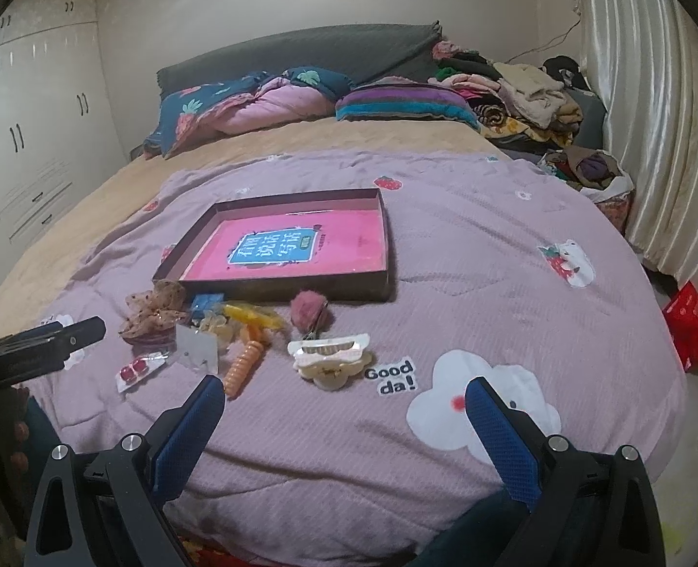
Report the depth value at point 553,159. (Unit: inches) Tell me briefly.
Relative to the camera, point 553,159 sits at a depth of 49.3in.
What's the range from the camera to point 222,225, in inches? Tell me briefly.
Seen from the camera, point 222,225 lies at a depth of 19.9in.
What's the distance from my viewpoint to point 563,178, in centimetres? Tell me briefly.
The distance between the lens and point 563,178 is 117.1cm.
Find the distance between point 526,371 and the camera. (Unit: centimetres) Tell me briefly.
From the viewpoint of this photo, point 526,371 is 24.4cm away.
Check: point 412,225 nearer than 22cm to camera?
Nope.
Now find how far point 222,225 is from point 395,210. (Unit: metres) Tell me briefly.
The distance of point 395,210 from point 222,225 is about 0.307m.
